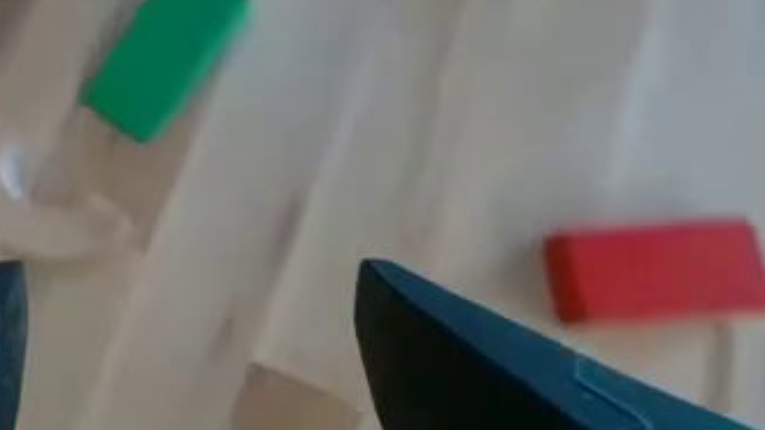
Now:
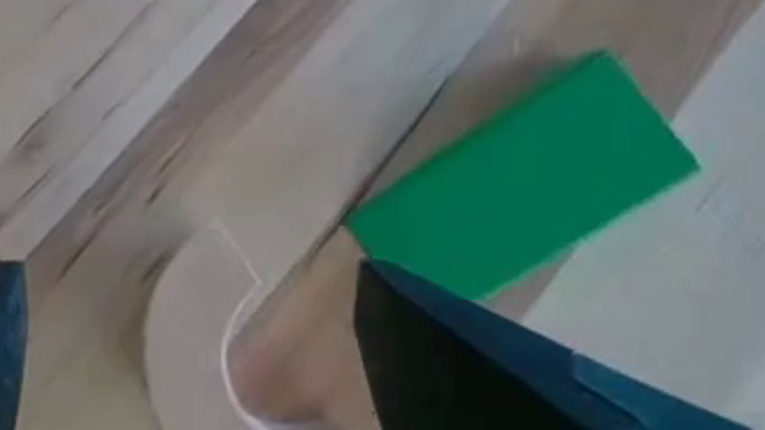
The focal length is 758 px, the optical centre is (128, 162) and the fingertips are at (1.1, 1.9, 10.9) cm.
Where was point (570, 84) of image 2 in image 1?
out of view
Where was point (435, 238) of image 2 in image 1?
[130, 89]
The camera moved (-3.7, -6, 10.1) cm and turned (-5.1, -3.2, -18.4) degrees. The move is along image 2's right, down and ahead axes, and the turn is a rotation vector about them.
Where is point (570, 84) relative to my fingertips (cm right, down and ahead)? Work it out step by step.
Same point in image 1: out of view, so can't triangulate
Depth by eye ~ 15.3 cm
Right of the camera = (x - centre x) * depth / focal length = (570 - 128) * 15.3 / 758 = 8.9 cm
Down from the camera = (y - centre y) * depth / focal length = (84 - 162) * 15.3 / 758 = -1.6 cm
Offset = (right, down, depth) - fingertips = (8.9, -1.6, 15.3) - (1.1, 1.9, 10.9) = (7.8, -3.5, 4.4) cm
Is that point where the fingertips would close? no
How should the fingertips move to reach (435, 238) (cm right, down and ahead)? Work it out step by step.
Same point in image 1: (130, 89)
Lens distortion: small
With the camera's turn undone = (130, 89) rotated by (5.1, 3.2, 18.4) degrees = (206, 32)
Parallax in x = 206 - 435 = -229 px
Pixels from centre = 206 - 128 = 78 px
Depth = (focal length * move right - pixels from centre * move ahead) / parallax = (758 * (-3.7) - 78 * 10.1) / (-229) = (-2804.6 - 787.8) / (-229) = -3592.4 / (-229) = 15.7 cm
Right of the camera = (x - centre x) * depth / focal length = (435 - 128) * 15.7 / 758 = 6.4 cm
Down from the camera = (y - centre y) * depth / focal length = (238 - 162) * 15.7 / 758 = 1.6 cm
Offset = (right, down, depth) - fingertips = (6.4, 1.6, 15.7) - (1.1, 1.9, 10.9) = (5.3, -0.3, 4.8) cm
Is that point where the fingertips would close? no
